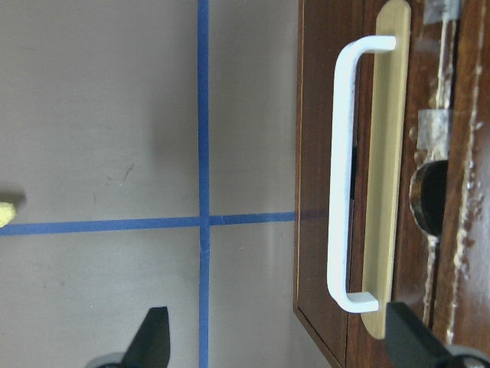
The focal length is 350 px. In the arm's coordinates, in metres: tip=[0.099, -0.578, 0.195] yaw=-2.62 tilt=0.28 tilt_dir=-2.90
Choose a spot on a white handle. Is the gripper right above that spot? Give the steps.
White handle: pixel (351, 302)
Where the gripper would land: (206, 208)
Offset right in the image ≈ 0.064 m
Offset up in the image ≈ -0.027 m
Image right, in the arm's axes = (cos(yaw), sin(yaw)) = (cos(-2.62), sin(-2.62)) = (-0.867, -0.498)
Image up, in the arm's axes = (-sin(yaw), cos(yaw)) = (0.498, -0.867)
Move = offset right × image right + offset up × image up = 0.064 × (-0.867, -0.498) + (-0.027) × (0.498, -0.867) = (-0.069, -0.008) m
Goal = tip + move = (0.099, -0.578) + (-0.069, -0.008) = (0.030, -0.586) m
Length of the move = √((-0.069)² + (-0.008)²) = 0.069 m
Lined up (within 0.02 m)? 0.069 ≥ 0.02, so no
